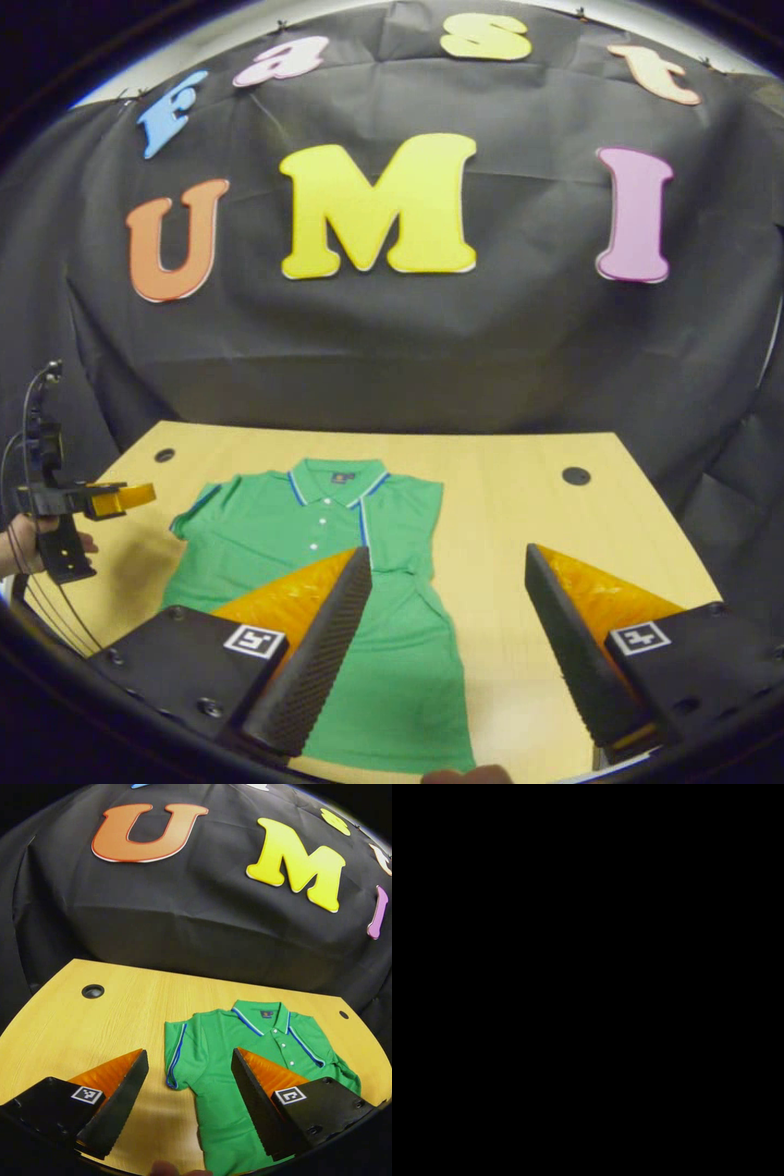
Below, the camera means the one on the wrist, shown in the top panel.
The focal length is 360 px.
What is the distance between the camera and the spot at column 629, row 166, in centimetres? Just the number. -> 38.0
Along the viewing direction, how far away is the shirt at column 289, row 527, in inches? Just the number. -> 18.6
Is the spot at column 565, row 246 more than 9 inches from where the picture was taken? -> yes
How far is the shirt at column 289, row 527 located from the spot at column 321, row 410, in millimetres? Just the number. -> 307
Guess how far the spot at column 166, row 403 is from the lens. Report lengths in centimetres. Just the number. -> 76.8
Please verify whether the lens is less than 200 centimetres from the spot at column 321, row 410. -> yes
